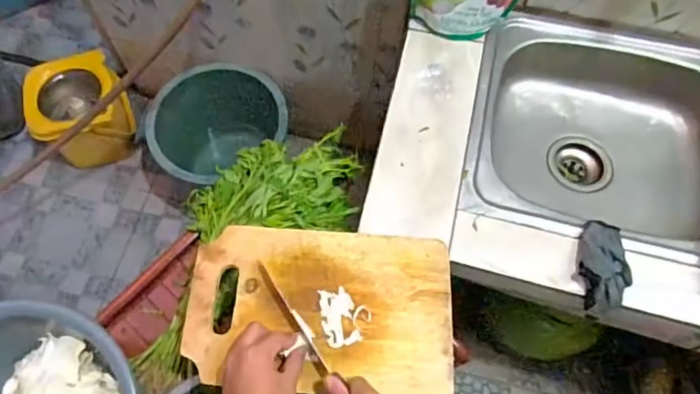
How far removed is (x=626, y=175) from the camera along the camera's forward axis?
0.951 meters

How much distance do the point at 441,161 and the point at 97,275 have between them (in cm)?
106.3

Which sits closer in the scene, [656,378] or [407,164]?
[407,164]

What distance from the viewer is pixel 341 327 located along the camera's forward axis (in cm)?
57.9

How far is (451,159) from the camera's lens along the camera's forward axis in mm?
815

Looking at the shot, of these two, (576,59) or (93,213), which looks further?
(93,213)

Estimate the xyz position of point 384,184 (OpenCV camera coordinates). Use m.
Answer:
(0.049, -0.019, 0.796)

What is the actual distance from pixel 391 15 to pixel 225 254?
0.626 meters

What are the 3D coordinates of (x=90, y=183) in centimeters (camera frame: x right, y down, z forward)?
(-77.8, -4.1, 148.9)

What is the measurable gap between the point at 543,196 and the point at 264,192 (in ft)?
1.693

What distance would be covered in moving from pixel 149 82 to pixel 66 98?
0.761 feet

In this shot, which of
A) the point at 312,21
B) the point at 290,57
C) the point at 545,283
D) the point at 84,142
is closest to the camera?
the point at 545,283

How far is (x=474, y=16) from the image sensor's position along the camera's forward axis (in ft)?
2.797

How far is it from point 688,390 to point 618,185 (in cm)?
54.5

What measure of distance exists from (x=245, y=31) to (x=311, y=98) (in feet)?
0.742

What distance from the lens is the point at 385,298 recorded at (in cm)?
60.0

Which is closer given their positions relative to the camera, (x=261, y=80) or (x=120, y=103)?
(x=261, y=80)

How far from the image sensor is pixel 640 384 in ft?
4.229

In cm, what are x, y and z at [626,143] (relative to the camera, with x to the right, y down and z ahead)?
(47.6, -9.4, 96.5)

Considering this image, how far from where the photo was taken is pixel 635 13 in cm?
92.7

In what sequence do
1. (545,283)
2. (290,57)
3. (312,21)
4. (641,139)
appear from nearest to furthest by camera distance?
(545,283)
(641,139)
(312,21)
(290,57)

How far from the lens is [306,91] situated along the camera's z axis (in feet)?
4.170

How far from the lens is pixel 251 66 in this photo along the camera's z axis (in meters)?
1.260
